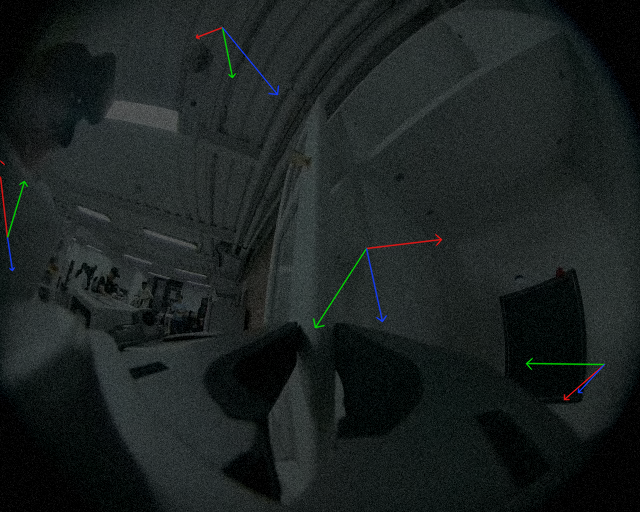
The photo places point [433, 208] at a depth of 0.8 feet.
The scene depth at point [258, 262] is 7.3 feet.
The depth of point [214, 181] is 5.3 feet.
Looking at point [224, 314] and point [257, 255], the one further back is point [257, 255].
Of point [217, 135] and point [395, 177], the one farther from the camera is point [217, 135].
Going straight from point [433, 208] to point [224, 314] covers 7.8 feet.
